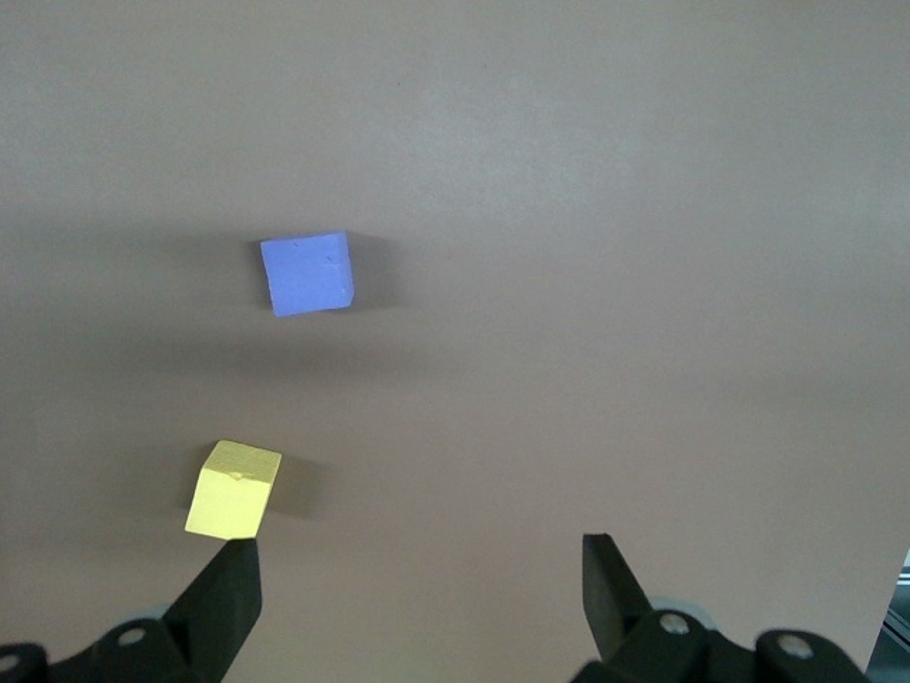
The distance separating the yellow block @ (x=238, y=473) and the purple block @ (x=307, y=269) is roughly 189 mm.
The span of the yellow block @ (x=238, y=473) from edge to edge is 57 mm.
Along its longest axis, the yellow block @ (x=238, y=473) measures 82 mm.
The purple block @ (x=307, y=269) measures 63 mm across.
